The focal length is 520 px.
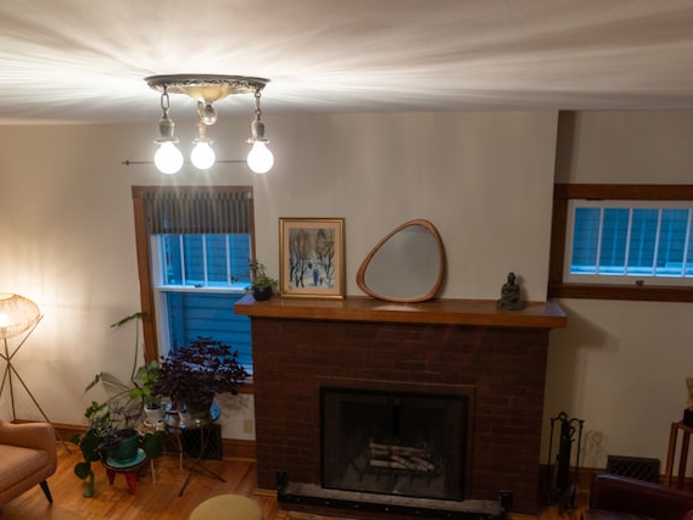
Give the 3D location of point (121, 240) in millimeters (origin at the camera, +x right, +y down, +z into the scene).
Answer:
(-1597, -138, 3691)

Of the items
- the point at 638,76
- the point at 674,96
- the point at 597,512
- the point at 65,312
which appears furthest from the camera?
the point at 65,312

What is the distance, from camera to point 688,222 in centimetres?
321

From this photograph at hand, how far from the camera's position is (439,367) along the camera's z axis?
10.3ft

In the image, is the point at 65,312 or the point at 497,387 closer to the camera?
the point at 497,387

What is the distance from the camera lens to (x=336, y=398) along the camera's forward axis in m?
3.29

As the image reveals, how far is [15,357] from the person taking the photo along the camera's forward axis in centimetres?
404

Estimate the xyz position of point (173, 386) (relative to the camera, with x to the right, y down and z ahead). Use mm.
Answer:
(-1107, 811, 3335)

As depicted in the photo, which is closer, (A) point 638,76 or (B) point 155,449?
(A) point 638,76

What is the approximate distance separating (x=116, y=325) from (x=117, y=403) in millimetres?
614

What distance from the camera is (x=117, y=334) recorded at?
3840 mm

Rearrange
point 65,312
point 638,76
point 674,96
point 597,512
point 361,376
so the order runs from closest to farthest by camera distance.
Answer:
point 638,76 < point 674,96 < point 597,512 < point 361,376 < point 65,312

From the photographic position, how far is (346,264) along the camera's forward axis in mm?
3299

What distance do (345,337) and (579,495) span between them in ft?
6.27

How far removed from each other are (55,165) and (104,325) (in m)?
1.20

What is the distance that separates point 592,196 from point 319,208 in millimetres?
1671

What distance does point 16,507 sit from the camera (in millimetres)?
3396

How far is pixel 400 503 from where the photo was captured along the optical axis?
322 cm

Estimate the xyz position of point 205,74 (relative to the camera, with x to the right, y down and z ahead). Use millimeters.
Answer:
(-398, -521, 1467)

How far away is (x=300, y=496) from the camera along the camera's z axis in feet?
10.9

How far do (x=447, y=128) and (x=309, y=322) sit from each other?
4.68 feet

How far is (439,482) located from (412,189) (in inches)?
72.5
